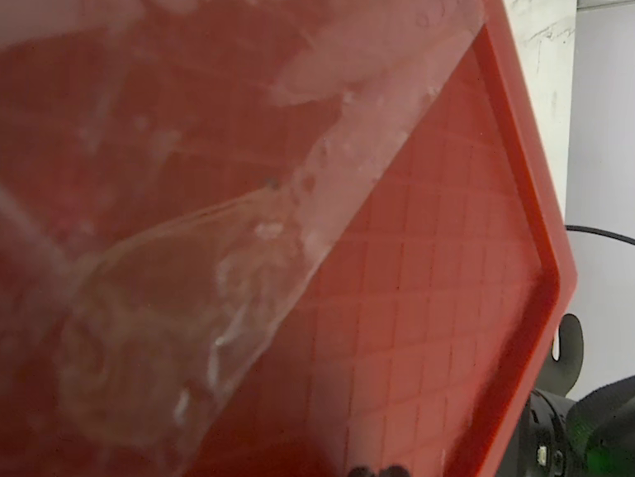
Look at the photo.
How far away from the viewer does the surface at 403,335 sit? A rough figure will do. Use a full sentence.
The camera sees the surface at 403,335 at a depth of 114mm.
Estimate the distance from the camera to the surface at 462,111. A rough figure will do. Use a full sentence.
Along the camera's viewing axis, the surface at 462,111 is 117mm out.
Does the surface at 233,98 lie farther from the camera than the surface at 348,438? True or false?
False.
How far does the surface at 356,418 lie from the point of view of this shot? A rough figure will do. Use a full sentence.
Along the camera's viewing axis, the surface at 356,418 is 107mm out.
How far off is the surface at 452,120 from whoever took this picture? A rough figure will do. Use a full sentence.
Seen from the camera, the surface at 452,120 lies at a depth of 114mm.
How far does the surface at 482,249 lie from the point of view of this shot? A rough figure will do. Use a full sentence.
The camera sees the surface at 482,249 at a depth of 131mm.
Report the point-to-point distance between the surface at 452,120 and the surface at 356,418. A rough figure will do. Use a full sentence.
The segment joining the surface at 452,120 and the surface at 356,418 has a length of 59mm.
Roughly how far is the surface at 462,111 from the surface at 403,335 in the actual scene? A rough figure will do. Use a full sentence.
The Euclidean distance from the surface at 462,111 to the surface at 403,335 measures 47mm.
